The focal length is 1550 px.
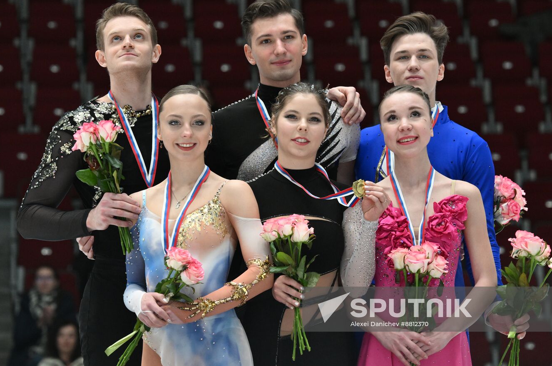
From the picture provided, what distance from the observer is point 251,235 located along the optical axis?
17.5ft

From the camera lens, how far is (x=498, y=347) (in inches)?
441

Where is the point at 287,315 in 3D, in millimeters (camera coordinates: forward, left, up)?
(5571, -43, -478)

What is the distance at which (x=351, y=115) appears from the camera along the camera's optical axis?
6.28 m

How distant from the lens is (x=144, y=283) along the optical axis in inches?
216

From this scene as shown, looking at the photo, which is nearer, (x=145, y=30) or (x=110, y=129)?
(x=110, y=129)

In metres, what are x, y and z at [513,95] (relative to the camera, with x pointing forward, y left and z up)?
(14.34, -2.20, 0.81)

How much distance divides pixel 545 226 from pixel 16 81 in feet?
17.1

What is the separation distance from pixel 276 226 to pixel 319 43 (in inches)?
417

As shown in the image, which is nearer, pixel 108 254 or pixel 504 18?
pixel 108 254

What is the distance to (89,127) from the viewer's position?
5.28 metres

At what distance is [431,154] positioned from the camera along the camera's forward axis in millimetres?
6142

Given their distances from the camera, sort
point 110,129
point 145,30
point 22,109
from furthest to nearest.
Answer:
point 22,109 → point 145,30 → point 110,129

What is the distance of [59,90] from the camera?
44.1 ft

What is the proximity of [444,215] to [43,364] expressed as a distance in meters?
5.06

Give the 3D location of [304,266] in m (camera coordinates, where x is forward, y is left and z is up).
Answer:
(5.20, -0.09, -0.28)

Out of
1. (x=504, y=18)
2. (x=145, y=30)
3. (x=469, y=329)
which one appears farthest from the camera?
(x=504, y=18)

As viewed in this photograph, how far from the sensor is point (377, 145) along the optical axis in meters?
6.35

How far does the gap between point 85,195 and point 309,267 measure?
3.68ft

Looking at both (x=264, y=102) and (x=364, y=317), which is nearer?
(x=364, y=317)

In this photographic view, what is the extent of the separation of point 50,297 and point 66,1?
21.2ft

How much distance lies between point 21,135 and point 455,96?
12.9 feet

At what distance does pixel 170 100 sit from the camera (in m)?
5.55
